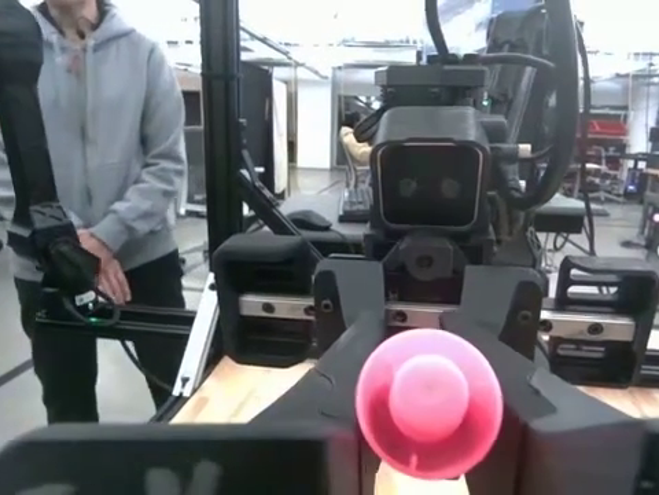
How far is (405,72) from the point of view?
8.80 inches

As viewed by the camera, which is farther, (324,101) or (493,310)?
(324,101)

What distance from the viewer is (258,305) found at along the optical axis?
20.4cm

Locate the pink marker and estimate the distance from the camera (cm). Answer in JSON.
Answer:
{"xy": [430, 396], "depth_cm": 5.9}

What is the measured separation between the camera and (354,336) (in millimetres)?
90

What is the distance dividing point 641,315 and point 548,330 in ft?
0.12

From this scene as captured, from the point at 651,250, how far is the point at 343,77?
3.14 m

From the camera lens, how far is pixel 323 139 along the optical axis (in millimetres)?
4531

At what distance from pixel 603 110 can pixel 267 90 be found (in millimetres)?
3267

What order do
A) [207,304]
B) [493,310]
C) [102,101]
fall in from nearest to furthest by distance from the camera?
[493,310] → [207,304] → [102,101]

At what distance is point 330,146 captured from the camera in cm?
454.1

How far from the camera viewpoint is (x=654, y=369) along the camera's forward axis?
52.2 centimetres

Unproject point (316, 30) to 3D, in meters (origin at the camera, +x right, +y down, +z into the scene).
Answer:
(-0.118, -2.112, 4.369)

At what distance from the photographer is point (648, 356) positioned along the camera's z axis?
556 millimetres

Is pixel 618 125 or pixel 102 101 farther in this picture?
pixel 618 125

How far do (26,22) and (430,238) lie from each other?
64.7cm

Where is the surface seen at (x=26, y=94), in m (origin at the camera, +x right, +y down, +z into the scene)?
(-0.391, -0.199, 0.609)

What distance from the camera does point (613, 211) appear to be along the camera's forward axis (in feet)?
13.21
